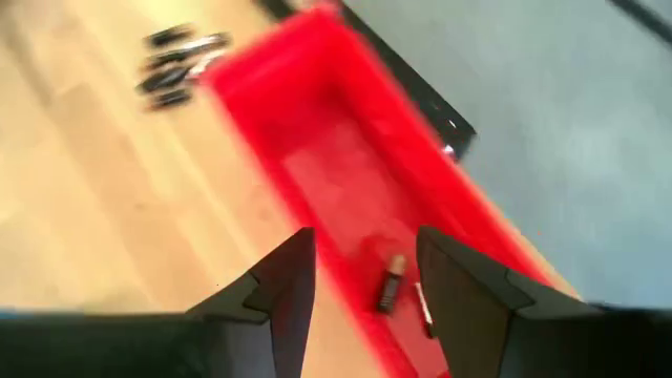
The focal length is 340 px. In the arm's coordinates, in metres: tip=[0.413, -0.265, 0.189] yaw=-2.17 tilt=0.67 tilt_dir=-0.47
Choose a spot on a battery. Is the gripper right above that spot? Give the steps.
Battery: pixel (391, 282)
Spot straight below the gripper: (369, 276)
Gap right in the image ~ 0.018 m
Gap up in the image ~ -0.006 m
Image right, in the arm's axes = (cos(yaw), sin(yaw)) = (cos(-2.17), sin(-2.17)) = (-0.564, -0.826)
Image up, in the arm's axes = (-sin(yaw), cos(yaw)) = (0.826, -0.564)
Move = gap right * image right + gap up * image up = 0.018 * (-0.564, -0.826) + (-0.006) * (0.826, -0.564) = (-0.015, -0.011) m
New position = tip + move = (0.413, -0.265) + (-0.015, -0.011) = (0.398, -0.276) m
Length of the move = sqrt((-0.015)**2 + (-0.011)**2) = 0.019 m
Lined up (within 0.02 m)? 0.019 < 0.02, so yes
